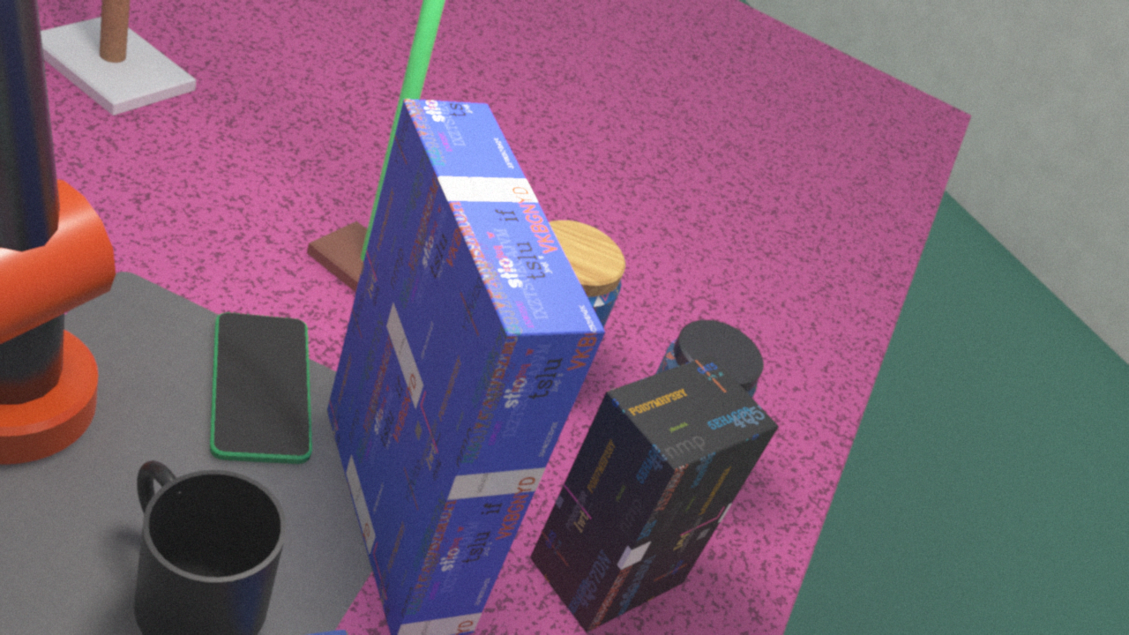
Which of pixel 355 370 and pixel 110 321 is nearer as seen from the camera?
pixel 355 370

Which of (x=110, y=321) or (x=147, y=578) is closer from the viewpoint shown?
(x=147, y=578)

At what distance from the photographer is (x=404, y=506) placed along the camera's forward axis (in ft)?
2.316

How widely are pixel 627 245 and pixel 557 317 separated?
552mm

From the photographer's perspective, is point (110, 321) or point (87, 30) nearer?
point (110, 321)

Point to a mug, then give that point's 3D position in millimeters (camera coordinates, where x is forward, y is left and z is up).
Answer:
(205, 543), at (733, 224, -141)

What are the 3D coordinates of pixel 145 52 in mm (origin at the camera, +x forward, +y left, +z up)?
(1097, 391, 247)

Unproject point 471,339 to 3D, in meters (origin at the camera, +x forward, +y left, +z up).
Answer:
(0.603, 0.048, -0.012)

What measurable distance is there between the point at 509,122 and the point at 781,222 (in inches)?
12.03

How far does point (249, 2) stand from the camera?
1248 millimetres

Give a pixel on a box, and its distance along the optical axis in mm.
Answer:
[649, 489], 697 mm

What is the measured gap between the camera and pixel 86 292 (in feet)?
2.331

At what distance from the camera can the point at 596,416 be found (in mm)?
721

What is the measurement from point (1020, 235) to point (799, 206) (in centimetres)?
185.2

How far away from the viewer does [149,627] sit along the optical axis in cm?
67.8

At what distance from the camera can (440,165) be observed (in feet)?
2.127

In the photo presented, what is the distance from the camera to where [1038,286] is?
9.363ft

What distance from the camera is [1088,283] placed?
276.9 cm

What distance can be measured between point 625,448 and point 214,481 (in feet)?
0.802
